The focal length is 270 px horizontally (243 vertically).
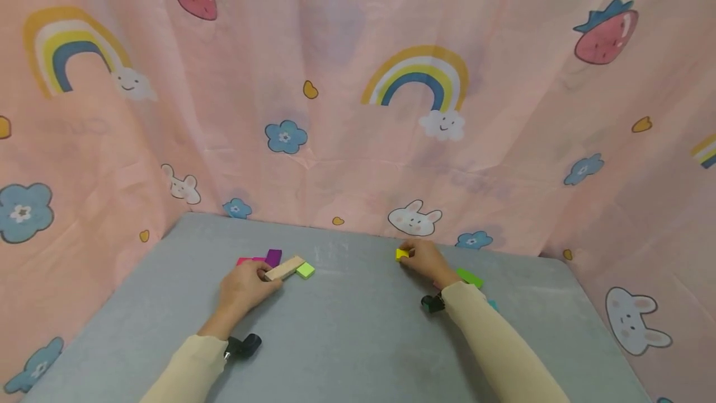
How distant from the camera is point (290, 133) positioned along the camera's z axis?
1.797 ft

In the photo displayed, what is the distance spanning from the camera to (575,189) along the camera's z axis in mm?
582

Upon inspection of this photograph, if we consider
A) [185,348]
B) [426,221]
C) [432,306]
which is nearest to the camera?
[185,348]

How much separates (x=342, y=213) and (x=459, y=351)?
399 mm

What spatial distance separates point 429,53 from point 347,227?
0.456 metres

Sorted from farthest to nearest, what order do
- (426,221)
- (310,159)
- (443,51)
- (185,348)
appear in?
(426,221), (310,159), (443,51), (185,348)

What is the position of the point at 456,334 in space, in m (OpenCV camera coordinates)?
(0.212, 0.288, 0.531)

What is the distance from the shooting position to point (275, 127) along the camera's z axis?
0.536 m

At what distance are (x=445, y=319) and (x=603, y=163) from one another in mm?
474

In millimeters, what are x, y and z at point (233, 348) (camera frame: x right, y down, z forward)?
(-184, 260, 433)

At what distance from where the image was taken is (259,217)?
0.707m

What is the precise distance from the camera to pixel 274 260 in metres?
0.608

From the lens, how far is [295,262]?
60.3cm

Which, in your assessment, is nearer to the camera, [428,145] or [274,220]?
[428,145]

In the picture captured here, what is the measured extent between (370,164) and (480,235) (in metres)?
0.346

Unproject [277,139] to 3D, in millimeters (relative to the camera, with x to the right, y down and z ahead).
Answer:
(-145, -140, 554)

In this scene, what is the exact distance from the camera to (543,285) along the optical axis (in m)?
0.628

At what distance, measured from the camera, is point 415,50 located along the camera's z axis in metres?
0.430

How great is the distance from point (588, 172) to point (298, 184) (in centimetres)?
61.2

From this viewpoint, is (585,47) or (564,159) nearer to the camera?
(585,47)

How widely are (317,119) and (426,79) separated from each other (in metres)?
0.210

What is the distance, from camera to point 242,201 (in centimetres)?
68.5

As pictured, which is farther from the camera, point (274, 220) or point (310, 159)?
point (274, 220)
